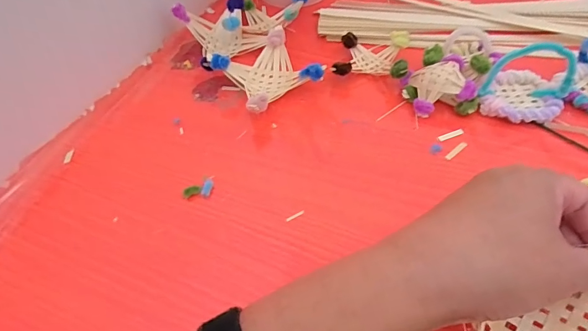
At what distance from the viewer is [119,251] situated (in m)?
0.298

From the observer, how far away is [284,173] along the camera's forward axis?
1.097ft

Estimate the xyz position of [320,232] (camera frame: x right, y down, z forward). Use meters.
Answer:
(0.019, 0.048, 0.294)

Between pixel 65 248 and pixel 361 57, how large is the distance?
0.318 metres

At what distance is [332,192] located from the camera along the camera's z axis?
12.52 inches

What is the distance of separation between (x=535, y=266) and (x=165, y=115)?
12.69 inches

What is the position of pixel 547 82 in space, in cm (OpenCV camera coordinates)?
(23.2, -7.6, 37.4)

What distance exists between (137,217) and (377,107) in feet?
0.749

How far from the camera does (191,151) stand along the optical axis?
13.92 inches

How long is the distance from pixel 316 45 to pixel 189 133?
180mm

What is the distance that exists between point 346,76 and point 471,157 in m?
0.146

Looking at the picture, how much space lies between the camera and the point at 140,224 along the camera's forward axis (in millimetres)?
312

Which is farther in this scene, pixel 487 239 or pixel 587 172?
pixel 587 172

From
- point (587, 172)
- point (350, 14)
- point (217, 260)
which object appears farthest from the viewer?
point (350, 14)

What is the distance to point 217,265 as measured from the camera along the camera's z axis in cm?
28.2

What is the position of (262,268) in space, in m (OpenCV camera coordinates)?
(-0.022, 0.070, 0.279)

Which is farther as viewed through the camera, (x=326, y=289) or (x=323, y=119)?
(x=323, y=119)

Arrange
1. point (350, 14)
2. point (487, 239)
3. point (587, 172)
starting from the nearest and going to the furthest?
point (487, 239) → point (587, 172) → point (350, 14)

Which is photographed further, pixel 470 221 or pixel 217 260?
pixel 217 260

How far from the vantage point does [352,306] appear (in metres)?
0.164

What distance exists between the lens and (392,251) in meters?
0.178

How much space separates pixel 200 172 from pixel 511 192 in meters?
0.232

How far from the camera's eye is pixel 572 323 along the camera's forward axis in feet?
0.707
